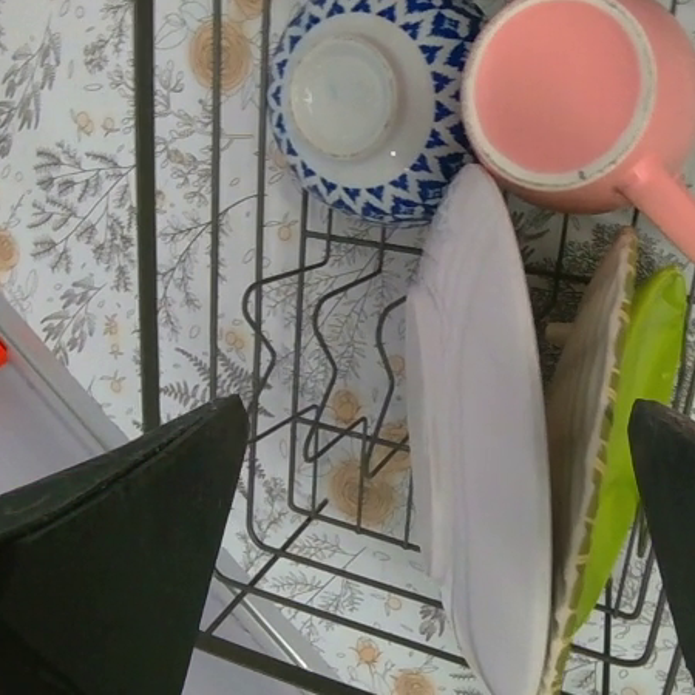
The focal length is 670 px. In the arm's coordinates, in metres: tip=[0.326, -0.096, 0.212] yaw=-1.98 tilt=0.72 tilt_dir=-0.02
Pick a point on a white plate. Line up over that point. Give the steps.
White plate: at (478, 425)
Spot straight below the gripper: (478, 369)
Offset right in the picture ≈ 0.002 m
Offset up in the picture ≈ -0.014 m
Picture right, in the arm's axes = (cos(yaw), sin(yaw)) = (cos(-1.98), sin(-1.98)) = (-0.398, -0.917)
Picture up, in the arm's axes = (-sin(yaw), cos(yaw)) = (0.917, -0.398)
Move = offset right * picture right + offset up * picture up = 0.002 * (-0.398, -0.917) + (-0.014) * (0.917, -0.398) = (-0.014, 0.004) m
Target = tip + move = (0.326, -0.096) + (-0.014, 0.004) = (0.312, -0.092) m
Distance to move = sqrt((-0.014)^2 + 0.004^2) = 0.015 m
Lined up already (within 0.02 m)? 0.015 < 0.02, so yes
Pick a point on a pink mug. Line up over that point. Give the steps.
Pink mug: at (581, 84)
Spot straight below the gripper: (478, 369)
Offset right in the picture ≈ 0.021 m
Offset up in the picture ≈ 0.079 m
Picture right, in the arm's axes = (cos(yaw), sin(yaw)) = (cos(-1.98), sin(-1.98)) = (-0.398, -0.917)
Picture up, in the arm's axes = (-sin(yaw), cos(yaw)) = (0.917, -0.398)
Move = offset right * picture right + offset up * picture up = 0.021 * (-0.398, -0.917) + 0.079 * (0.917, -0.398) = (0.064, -0.051) m
Target = tip + move = (0.326, -0.096) + (0.064, -0.051) = (0.390, -0.147) m
Distance to move = sqrt(0.064^2 + (-0.051)^2) = 0.082 m
Lined up already (within 0.02 m)? 0.082 >= 0.02, so no
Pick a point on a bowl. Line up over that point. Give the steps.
Bowl: at (368, 62)
Spot straight below the gripper: (478, 369)
Offset right in the picture ≈ -0.067 m
Offset up in the picture ≈ 0.097 m
Picture right, in the arm's axes = (cos(yaw), sin(yaw)) = (cos(-1.98), sin(-1.98)) = (-0.398, -0.917)
Picture up, in the arm's axes = (-sin(yaw), cos(yaw)) = (0.917, -0.398)
Move = offset right * picture right + offset up * picture up = -0.067 * (-0.398, -0.917) + 0.097 * (0.917, -0.398) = (0.116, 0.023) m
Target = tip + move = (0.326, -0.096) + (0.116, 0.023) = (0.442, -0.073) m
Distance to move = sqrt(0.116^2 + 0.023^2) = 0.118 m
Lined up already (within 0.02 m)? 0.118 >= 0.02, so no
